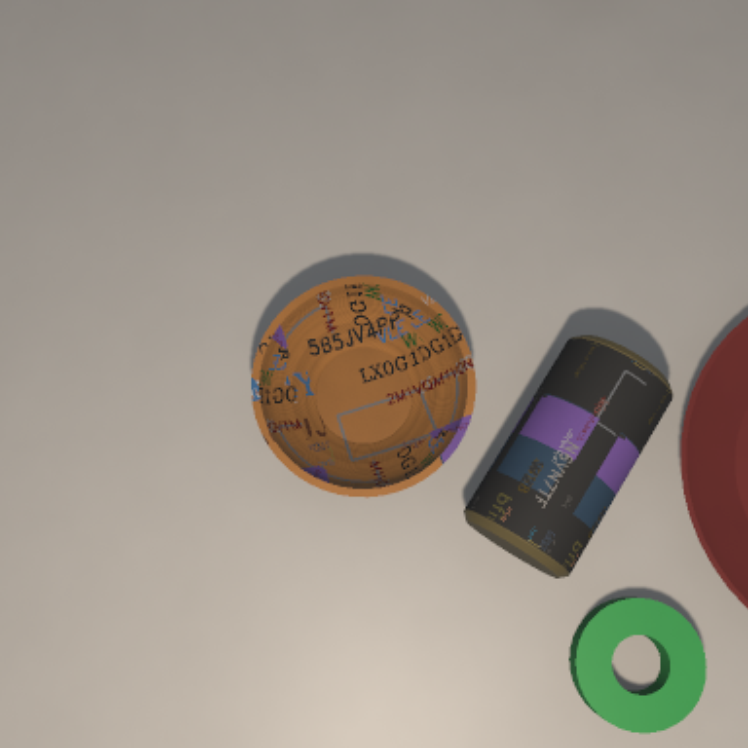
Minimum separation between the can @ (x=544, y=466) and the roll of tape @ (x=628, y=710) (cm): 3
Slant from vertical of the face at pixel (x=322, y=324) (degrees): 40
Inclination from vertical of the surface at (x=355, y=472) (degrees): 38
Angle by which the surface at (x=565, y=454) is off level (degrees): 8
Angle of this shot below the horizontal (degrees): 79
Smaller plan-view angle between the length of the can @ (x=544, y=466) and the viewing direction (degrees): 33
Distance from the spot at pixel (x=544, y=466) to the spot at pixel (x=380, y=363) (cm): 12
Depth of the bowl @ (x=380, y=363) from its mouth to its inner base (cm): 4
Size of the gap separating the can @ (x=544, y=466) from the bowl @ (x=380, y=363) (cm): 2
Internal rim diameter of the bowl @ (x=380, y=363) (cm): 12
